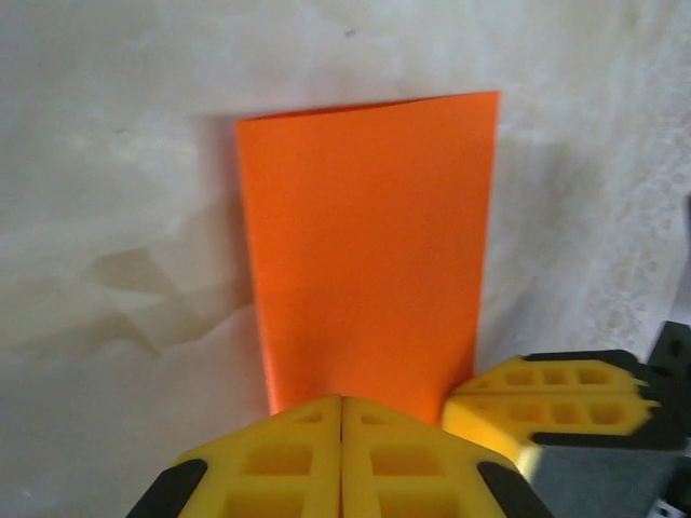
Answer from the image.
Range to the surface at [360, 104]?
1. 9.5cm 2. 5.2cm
1
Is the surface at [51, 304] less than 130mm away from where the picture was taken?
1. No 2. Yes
2
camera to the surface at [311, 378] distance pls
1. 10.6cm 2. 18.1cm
1
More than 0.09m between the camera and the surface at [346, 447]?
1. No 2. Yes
1
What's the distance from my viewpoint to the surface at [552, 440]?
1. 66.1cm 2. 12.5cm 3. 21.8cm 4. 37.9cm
2
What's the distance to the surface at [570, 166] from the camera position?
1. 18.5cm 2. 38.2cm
1
